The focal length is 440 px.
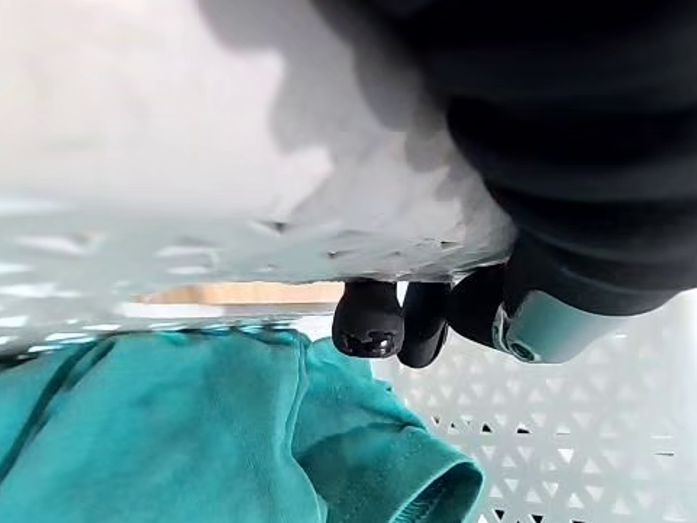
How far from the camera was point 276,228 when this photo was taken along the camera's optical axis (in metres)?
0.07

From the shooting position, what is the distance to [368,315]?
0.12 m

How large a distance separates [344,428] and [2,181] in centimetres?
13.5

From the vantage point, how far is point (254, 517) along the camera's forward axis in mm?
124

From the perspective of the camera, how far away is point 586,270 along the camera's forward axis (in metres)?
0.07

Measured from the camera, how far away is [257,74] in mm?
51

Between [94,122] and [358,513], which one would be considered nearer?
[94,122]

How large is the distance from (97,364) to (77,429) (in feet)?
0.06

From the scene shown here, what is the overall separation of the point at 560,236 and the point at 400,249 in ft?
0.11

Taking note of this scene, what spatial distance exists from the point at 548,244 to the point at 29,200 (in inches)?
2.85

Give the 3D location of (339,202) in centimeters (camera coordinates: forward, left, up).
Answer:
(6.8, 0.1, 0.9)

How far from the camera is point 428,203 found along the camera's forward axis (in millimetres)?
75

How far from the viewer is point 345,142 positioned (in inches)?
2.40

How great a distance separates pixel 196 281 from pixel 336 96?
0.05m

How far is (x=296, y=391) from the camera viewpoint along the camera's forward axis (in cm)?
14.6

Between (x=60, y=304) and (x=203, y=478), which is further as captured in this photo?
(x=203, y=478)

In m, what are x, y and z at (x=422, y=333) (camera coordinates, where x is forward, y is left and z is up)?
(0.134, -0.023, -0.022)

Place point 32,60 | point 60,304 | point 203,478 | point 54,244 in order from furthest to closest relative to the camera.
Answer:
point 203,478 → point 60,304 → point 54,244 → point 32,60

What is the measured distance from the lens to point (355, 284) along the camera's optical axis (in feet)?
0.40

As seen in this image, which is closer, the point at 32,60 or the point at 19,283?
the point at 32,60

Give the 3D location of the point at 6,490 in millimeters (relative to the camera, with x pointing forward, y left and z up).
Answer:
(111, 79, -54)

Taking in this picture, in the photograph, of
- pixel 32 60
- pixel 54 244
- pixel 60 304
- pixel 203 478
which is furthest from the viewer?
pixel 203 478

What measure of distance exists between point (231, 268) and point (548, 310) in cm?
6.4
